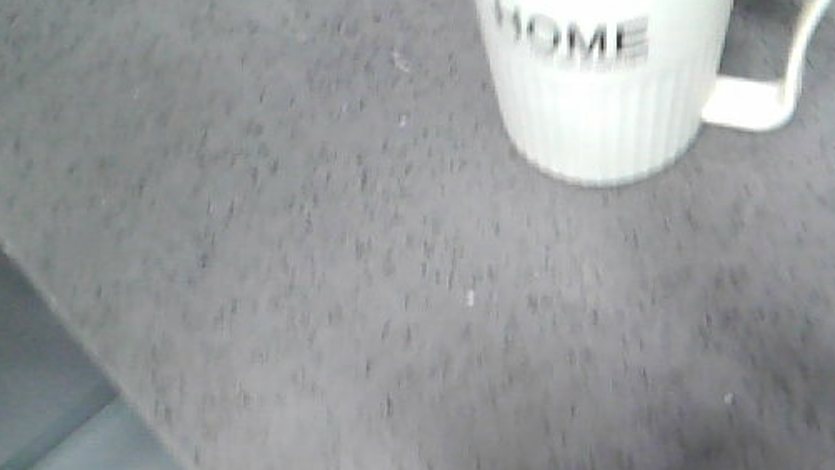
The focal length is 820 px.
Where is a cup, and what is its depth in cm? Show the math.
Location: (610, 82)
Opposite edges: (494, 81), (800, 81)
Size in the image = 800 - 494 = 306 px
Physical size ≈ 10.1 cm
Distance from the camera = focal length × physical size / size in the image = 820 × 10.1 / 306 = 27.1 cm
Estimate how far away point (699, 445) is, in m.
0.26
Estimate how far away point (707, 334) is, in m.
0.27
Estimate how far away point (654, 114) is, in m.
0.26
